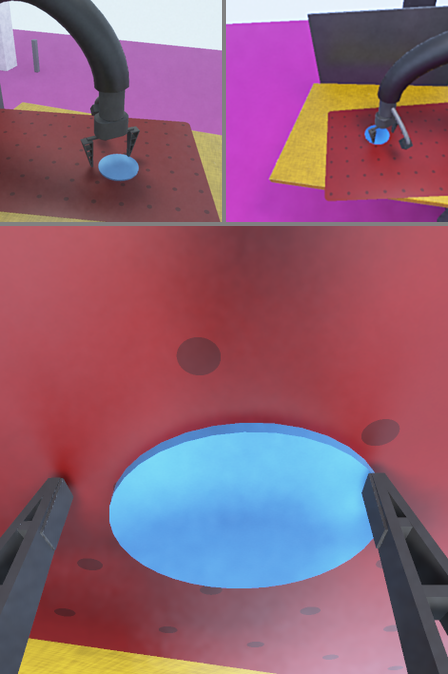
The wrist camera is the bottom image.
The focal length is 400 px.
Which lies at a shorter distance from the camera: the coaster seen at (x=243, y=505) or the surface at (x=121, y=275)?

Closer: the surface at (x=121, y=275)

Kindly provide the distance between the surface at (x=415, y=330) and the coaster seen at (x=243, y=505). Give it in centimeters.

Close to 7.6 centimeters.

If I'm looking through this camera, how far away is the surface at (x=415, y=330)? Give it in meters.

0.095 meters, roughly.

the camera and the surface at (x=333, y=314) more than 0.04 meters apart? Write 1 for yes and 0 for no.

1

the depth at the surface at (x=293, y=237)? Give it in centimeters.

Maybe 8.0 centimeters.

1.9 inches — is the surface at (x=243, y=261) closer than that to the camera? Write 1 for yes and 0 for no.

0

